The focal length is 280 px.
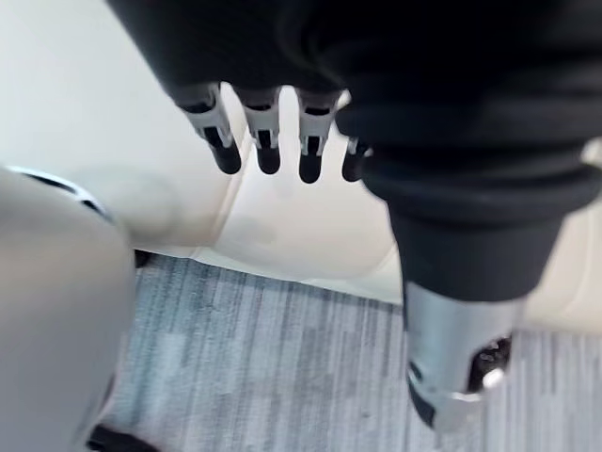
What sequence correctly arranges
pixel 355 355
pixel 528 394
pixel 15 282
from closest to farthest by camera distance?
pixel 15 282, pixel 355 355, pixel 528 394

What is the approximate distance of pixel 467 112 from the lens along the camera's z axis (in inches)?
1.52

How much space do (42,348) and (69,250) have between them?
0.143ft

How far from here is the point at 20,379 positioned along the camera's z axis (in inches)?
4.43

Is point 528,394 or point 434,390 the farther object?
point 528,394

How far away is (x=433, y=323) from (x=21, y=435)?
16.5 cm

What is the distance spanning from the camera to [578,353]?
1134 mm

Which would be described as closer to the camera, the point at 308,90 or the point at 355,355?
the point at 308,90

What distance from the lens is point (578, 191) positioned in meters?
0.042

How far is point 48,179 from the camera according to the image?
144 mm

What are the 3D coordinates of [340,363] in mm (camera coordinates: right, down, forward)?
(77, 301, 666)

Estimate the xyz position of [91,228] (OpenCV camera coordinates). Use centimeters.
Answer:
(-11.4, -0.3, 14.9)

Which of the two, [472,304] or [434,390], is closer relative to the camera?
[472,304]

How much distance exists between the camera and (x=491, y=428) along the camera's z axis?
2.942ft

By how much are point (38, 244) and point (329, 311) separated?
59.0 centimetres

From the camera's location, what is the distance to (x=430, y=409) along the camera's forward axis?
8.2 cm

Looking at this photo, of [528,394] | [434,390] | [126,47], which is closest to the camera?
[434,390]

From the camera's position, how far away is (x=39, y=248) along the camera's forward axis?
12.4cm

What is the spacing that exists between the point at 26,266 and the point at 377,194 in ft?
0.480

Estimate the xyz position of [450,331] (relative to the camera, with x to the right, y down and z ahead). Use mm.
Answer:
(33, 22, 65)

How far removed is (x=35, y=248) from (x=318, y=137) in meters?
0.135

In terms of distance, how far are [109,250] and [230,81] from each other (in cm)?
13.5

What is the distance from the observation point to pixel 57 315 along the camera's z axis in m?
0.127
